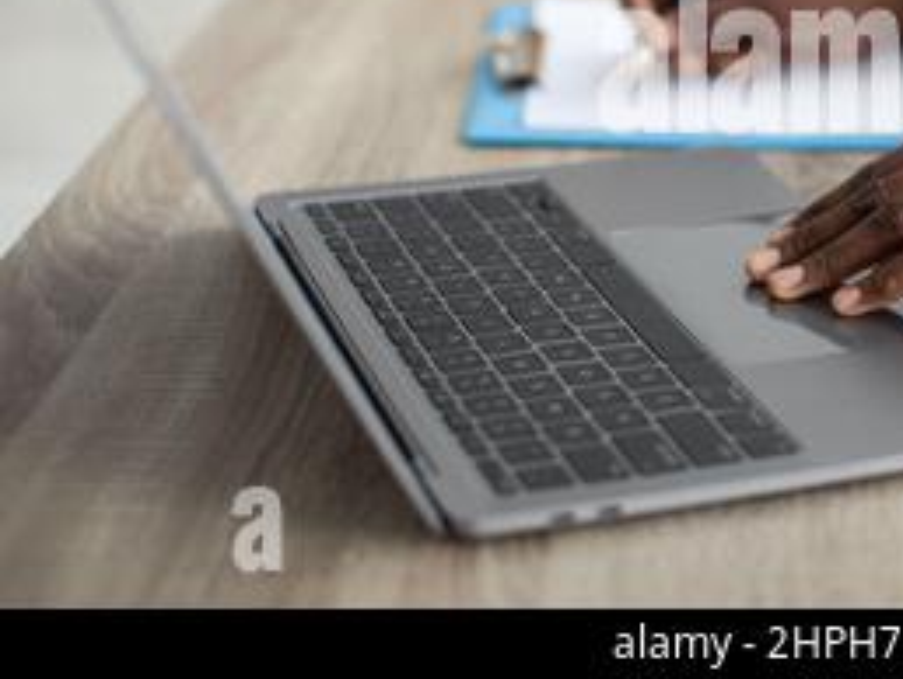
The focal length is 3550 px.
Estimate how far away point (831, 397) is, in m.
1.257
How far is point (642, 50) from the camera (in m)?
1.616
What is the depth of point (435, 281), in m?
1.333
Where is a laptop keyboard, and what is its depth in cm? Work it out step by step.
Position in the image: (540, 341)
Opposite edges: (313, 204), (775, 456)
Span in the image = √((775 − 313)² + (456 − 204)²) = 526 px
True span ≈ 19.0 cm
Distance from the camera = focal length × true span / span in the image = 3550 × 19.0 / 526 = 128.2 cm
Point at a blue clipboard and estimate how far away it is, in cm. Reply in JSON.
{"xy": [512, 124], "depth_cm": 153.5}
